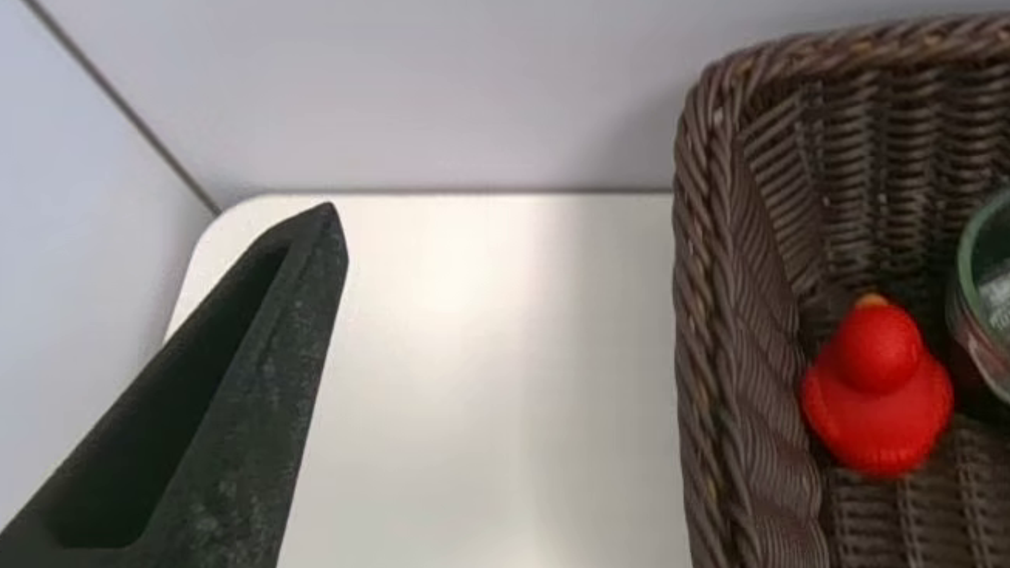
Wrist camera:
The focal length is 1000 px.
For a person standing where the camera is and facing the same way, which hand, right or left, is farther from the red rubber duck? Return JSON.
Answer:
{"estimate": "left"}
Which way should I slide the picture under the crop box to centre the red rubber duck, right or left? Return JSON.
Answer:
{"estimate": "left"}
